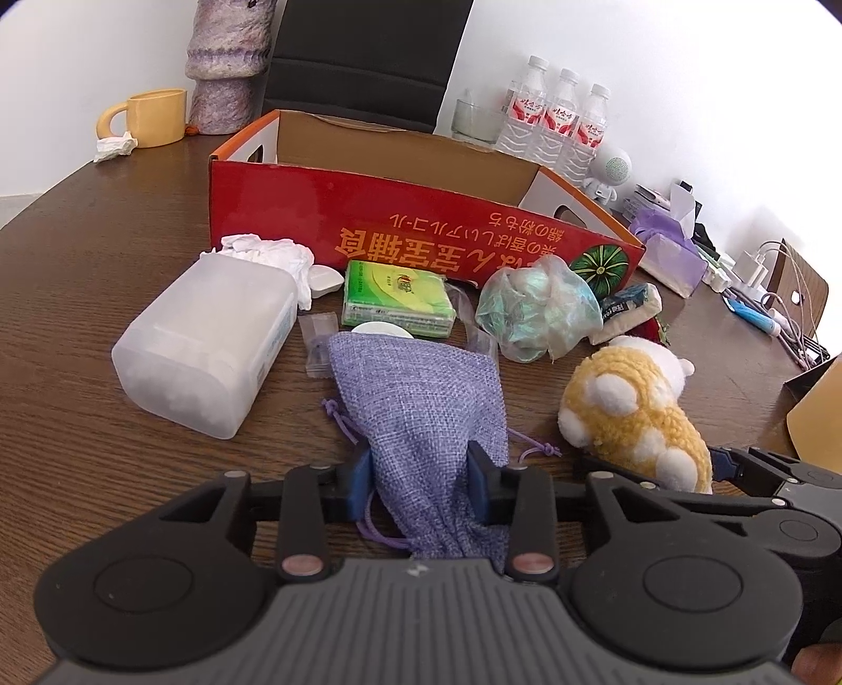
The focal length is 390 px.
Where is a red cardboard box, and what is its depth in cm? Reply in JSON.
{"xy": [346, 188], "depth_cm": 21.9}
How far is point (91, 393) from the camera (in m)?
0.149
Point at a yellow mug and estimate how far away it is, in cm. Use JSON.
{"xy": [153, 113], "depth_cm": 37.3}
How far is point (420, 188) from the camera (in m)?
0.226
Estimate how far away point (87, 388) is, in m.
0.150
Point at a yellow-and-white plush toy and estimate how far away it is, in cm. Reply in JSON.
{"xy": [621, 412], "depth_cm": 17.9}
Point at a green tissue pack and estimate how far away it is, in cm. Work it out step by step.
Position in the image: (410, 298)
Opposite edges: (344, 291), (452, 307)
Apparent size = √((452 - 344)² + (307 - 291)²) = 109 px
Real size ≈ 6.6 cm
Depth = focal length × real size / apparent size = 390 × 6.6 / 109 = 23.6 cm
